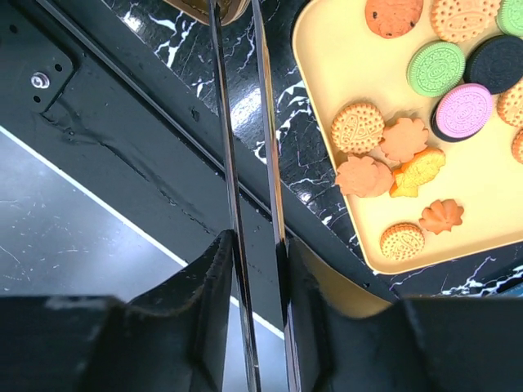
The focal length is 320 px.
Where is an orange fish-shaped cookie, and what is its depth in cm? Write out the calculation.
Position in the image: (418, 171)
Endpoints: (393, 196), (437, 148)
Span in pixels = sqrt((437 - 393)**2 + (196 - 148)**2) = 65 px
Real span ~ 6.2 cm
Depth = focal length * real span / span in pixels = 320 * 6.2 / 65 = 30.5 cm
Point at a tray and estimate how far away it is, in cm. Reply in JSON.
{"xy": [347, 64], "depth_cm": 27.1}
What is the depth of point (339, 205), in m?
0.350
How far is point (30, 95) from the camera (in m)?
0.289
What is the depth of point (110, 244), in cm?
38.5
